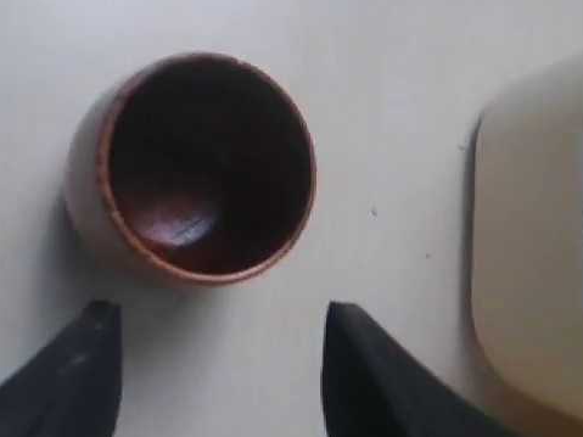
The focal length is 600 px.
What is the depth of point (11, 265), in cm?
21.9
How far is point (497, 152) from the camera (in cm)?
28.4
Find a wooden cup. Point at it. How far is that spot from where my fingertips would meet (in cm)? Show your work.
Where the fingertips would meet: pixel (226, 345), depth ≈ 12.0 cm
Wooden cup: pixel (191, 177), depth ≈ 23.6 cm
Ahead = object depth - fingertip depth = 23.6 - 12.0 = 11.6 cm
Right of the fingertips ≈ -1.4 cm
Down from the fingertips ≈ -3.5 cm
Straight-line distance = √(ahead² + right² + down²) = √(11.6² + (-1.4)² + (-3.5)²) = 12.2 cm
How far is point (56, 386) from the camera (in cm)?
8.4
